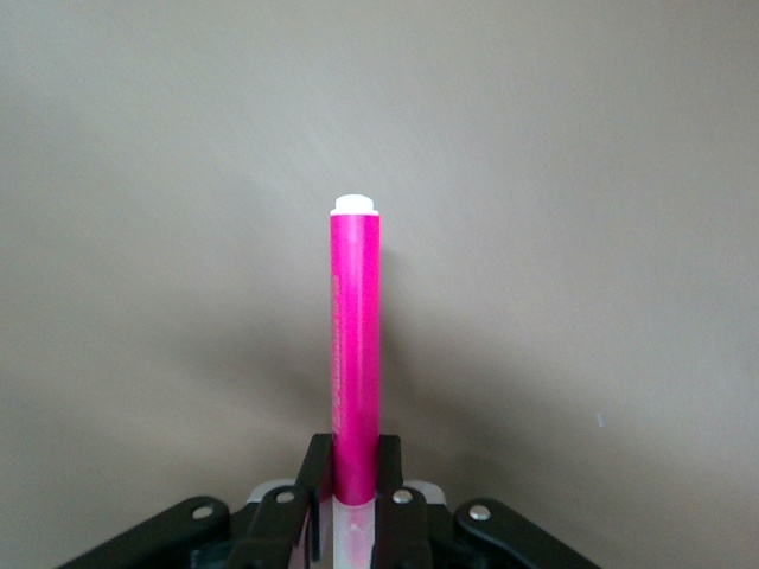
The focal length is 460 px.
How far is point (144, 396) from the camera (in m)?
0.196
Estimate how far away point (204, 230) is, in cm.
18.9
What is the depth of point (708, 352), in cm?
19.1
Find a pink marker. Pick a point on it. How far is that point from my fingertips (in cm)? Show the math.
Where the fingertips would meet: at (354, 463), depth: about 16.4 cm
Pink marker: at (354, 219), depth: about 12.6 cm
Forward = object depth - fingertip depth = 12.6 - 16.4 = -3.8 cm
Right of the fingertips: about 0.2 cm
Down from the fingertips: about -8.1 cm
Distance = sqrt(forward^2 + right^2 + down^2) = sqrt((-3.8)^2 + 0.2^2 + (-8.1)^2) = 8.9 cm
